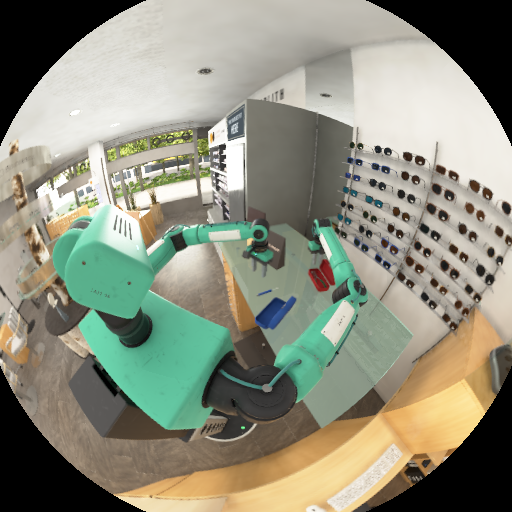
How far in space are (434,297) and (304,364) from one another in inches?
39.36

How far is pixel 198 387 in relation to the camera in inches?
7.11

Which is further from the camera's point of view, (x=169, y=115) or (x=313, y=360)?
(x=169, y=115)

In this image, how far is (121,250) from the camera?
11.8 centimetres

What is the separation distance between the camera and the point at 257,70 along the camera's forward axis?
992 mm

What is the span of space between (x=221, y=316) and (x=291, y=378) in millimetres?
1752

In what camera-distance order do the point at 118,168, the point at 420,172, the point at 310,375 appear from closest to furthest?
the point at 310,375, the point at 420,172, the point at 118,168

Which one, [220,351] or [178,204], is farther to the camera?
[178,204]

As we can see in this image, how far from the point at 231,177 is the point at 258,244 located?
1.100 m

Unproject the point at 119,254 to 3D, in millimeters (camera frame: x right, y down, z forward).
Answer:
(-118, -1, 111)

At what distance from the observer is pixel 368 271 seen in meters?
1.063

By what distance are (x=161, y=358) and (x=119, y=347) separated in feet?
0.310

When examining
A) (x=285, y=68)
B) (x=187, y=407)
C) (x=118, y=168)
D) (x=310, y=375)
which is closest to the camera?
(x=187, y=407)

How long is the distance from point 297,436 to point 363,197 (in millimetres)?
1937

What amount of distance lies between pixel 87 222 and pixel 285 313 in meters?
0.645

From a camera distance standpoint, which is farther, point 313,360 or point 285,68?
point 285,68

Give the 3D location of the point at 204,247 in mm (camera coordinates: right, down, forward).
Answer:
(-971, -160, 3061)

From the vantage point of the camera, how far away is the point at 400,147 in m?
0.565

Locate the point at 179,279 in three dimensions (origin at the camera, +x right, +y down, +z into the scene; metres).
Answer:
(-1.152, 0.354, 2.333)

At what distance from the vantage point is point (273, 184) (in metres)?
1.261

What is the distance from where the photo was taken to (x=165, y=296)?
2.042 meters

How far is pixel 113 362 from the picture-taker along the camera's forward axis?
0.557 feet

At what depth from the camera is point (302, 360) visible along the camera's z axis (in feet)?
0.836
